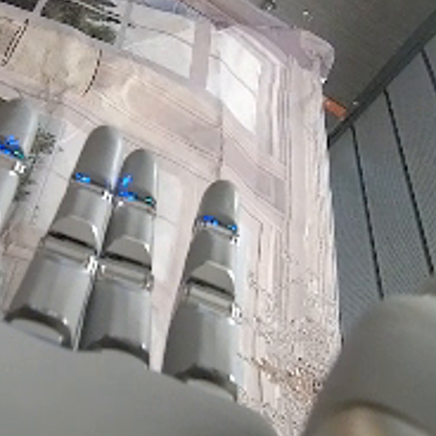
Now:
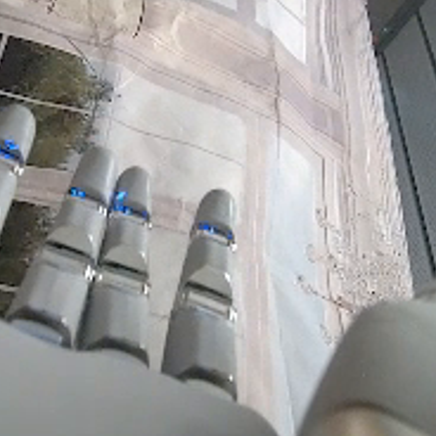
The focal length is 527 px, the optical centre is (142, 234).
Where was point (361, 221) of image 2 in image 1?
[294, 287]
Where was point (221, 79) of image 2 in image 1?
[166, 141]
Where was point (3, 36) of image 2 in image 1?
out of view
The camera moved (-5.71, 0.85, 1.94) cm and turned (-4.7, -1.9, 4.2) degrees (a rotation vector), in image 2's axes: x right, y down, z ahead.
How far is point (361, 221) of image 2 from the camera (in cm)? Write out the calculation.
Match in image 1: (294, 287)
Lens distortion: small
Without the rotation = (294, 287) rotated by (4.7, 1.9, -4.2) degrees = (314, 232)
Shift in x = 314 - 361 = -47 px
Pixels from centre = 314 - 142 = 172 px
Depth = (focal length · move right - pixels from centre · move ahead) / shift = (527 · (-5.71) - 172 · 1.94) / (-47) = (-3009.17 - 333.68) / (-47) = -3342.85 / (-47) = 71.1 cm
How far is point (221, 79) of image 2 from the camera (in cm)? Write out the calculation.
Match in image 1: (166, 141)
Lens distortion: small, but non-square pixels can throw off triangulation
Depth by eye ≈ 67.3 cm
